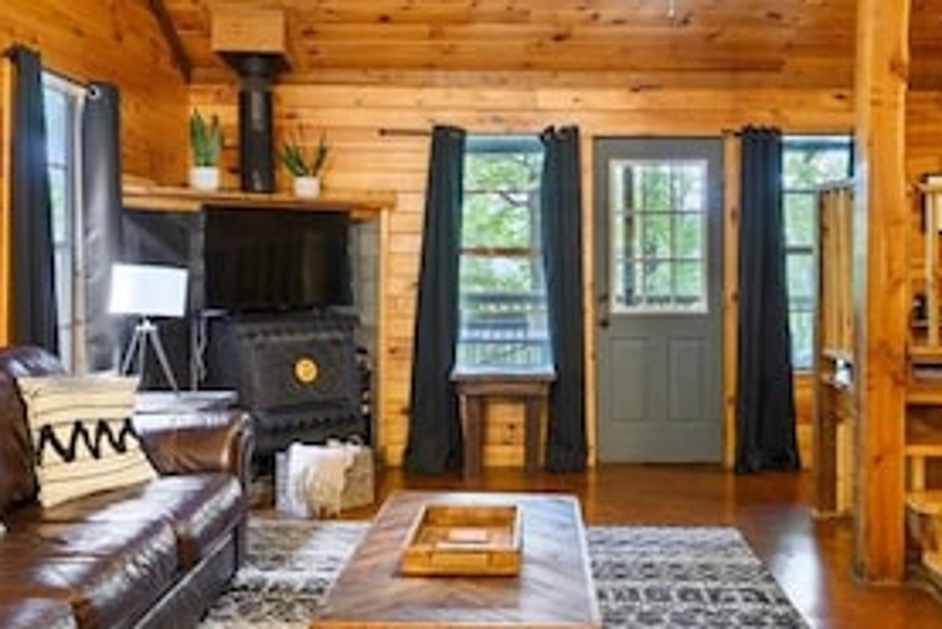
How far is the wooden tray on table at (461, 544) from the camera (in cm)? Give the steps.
Edge pixels: (404, 544), (522, 546)
True span: about 32.2 cm
Apparent span = sqrt((522 - 404)^2 + (546 - 544)^2) = 118 px
Focal length: about 990 px
Depth = focal length * true span / apparent span = 990 * 32.2 / 118 = 270.2 cm
